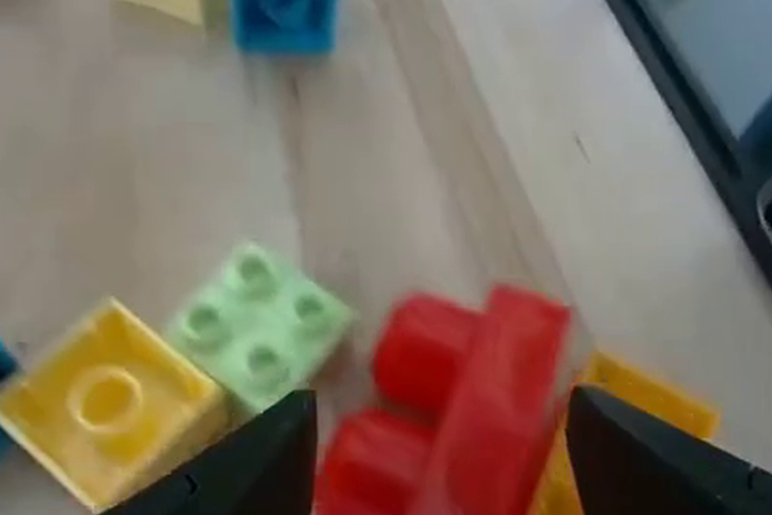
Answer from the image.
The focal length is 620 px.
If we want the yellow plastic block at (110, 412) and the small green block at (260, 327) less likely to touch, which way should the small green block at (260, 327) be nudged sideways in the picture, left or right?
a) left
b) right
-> b
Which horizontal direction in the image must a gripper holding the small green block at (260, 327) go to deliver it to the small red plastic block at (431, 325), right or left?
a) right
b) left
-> a
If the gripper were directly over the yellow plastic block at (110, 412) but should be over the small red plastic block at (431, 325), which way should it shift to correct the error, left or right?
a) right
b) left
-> a
